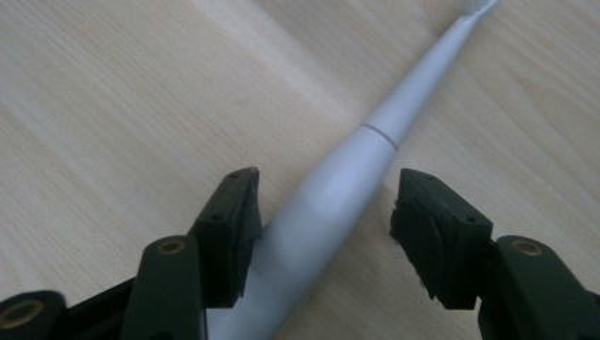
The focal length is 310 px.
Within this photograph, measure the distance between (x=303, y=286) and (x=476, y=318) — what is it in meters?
0.068

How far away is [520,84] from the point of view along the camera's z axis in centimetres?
12.5

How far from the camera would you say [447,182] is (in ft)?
0.399

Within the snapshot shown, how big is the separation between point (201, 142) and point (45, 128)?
0.063 metres

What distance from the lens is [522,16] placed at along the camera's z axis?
12.8 cm

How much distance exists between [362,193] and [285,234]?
0.034 metres

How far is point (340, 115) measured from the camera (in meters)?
0.124

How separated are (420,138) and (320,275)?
0.067 metres

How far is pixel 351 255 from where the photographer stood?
0.391ft

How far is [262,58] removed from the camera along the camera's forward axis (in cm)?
12.6

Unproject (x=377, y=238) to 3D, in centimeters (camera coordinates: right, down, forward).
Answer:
(3.0, 2.7, 12.0)

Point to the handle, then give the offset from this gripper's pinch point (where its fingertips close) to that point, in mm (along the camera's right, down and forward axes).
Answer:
[340,194], offset (6, 2, -2)

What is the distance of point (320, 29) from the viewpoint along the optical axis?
12.7 centimetres

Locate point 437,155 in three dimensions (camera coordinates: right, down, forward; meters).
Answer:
(0.055, -0.006, 0.122)

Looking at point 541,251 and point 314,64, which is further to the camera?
point 314,64

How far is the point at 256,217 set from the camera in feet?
0.307

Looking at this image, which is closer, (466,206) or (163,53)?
(466,206)
